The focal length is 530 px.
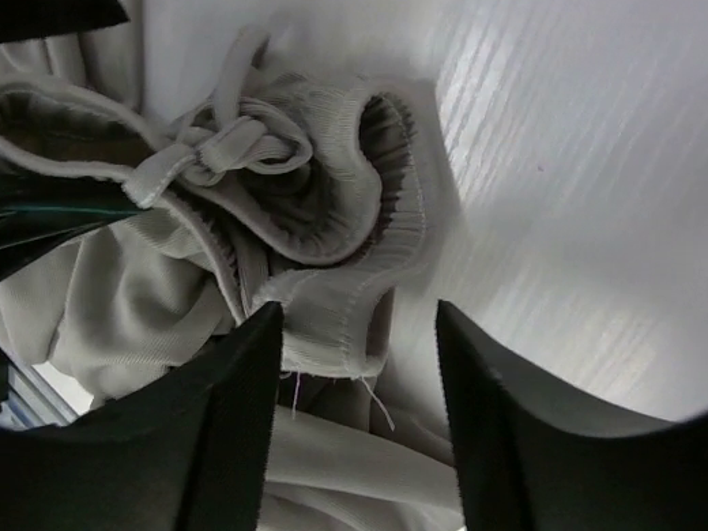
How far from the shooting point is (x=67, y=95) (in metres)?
0.148

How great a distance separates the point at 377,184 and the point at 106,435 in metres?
0.124

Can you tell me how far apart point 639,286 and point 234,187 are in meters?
0.128

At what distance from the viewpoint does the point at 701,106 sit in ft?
0.435

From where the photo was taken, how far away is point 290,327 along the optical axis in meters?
0.157

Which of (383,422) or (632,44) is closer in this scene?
(632,44)

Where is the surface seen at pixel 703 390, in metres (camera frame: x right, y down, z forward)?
(0.102, 0.036, 0.154)

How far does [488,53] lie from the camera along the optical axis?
0.158 m

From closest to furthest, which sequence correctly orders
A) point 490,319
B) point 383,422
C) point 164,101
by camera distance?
point 490,319 < point 383,422 < point 164,101

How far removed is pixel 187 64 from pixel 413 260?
137mm

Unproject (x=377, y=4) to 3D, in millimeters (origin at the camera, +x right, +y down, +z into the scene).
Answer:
(8, -86, 172)

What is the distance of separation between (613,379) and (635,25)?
0.105 m

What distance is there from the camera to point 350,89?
16.1 cm

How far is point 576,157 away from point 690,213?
0.111 ft

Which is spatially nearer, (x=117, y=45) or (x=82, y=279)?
(x=82, y=279)

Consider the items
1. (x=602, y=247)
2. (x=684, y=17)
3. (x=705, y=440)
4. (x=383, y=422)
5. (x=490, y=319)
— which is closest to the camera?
(x=705, y=440)

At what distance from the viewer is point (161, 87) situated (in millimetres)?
240

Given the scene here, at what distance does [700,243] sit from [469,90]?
79mm

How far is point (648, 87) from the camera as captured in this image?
0.138 m

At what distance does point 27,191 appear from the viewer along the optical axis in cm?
14.0

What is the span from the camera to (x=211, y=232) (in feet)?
0.556

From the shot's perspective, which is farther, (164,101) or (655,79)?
(164,101)

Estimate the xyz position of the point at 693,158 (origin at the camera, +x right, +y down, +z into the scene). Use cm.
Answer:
(9.0, -2.8, 13.7)
